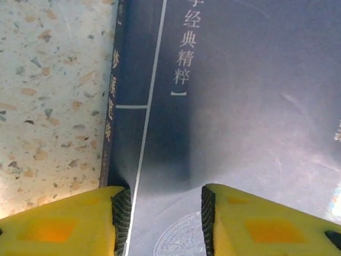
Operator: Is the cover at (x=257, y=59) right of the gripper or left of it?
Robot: Right
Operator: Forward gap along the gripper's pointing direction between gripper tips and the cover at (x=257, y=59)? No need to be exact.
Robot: 1 centimeter
